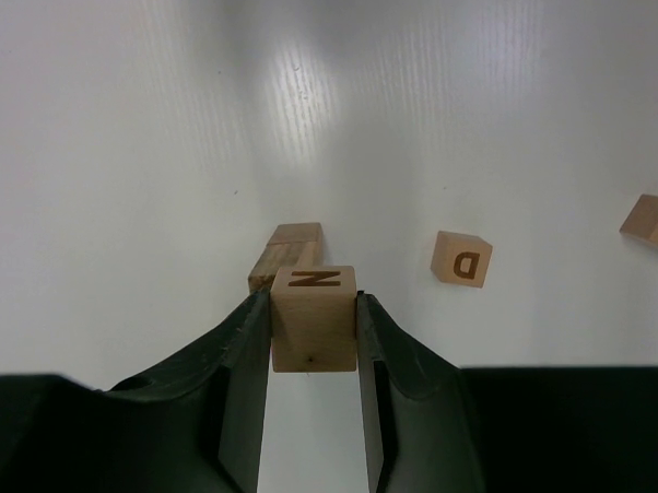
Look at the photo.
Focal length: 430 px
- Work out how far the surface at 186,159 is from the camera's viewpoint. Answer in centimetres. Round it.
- That's 29 centimetres.
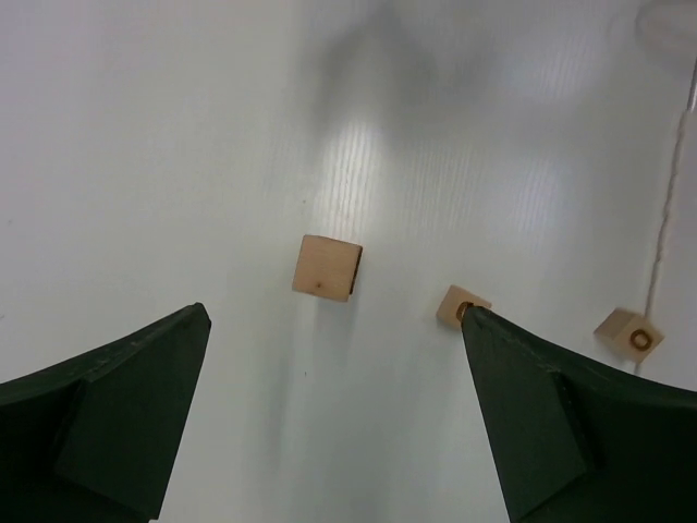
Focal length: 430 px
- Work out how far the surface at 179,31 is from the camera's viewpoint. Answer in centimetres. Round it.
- That's 36 centimetres.
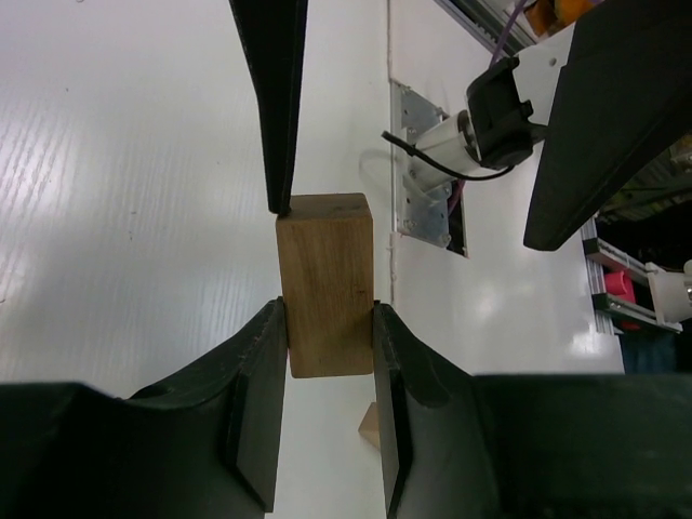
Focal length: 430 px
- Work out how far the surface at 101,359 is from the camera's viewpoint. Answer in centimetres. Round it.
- That's 26 centimetres.
